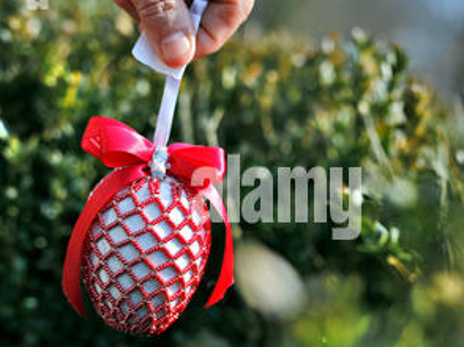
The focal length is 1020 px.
To fit around the red easter egg at column 147, row 254, the fingers should spread 4.7 cm.
The span of the red ribbon bow at column 133, row 169 from edge to edge is 6.7 cm.
Looking through the camera, the hanging ornament at column 147, row 221 is about 39.0 cm away.
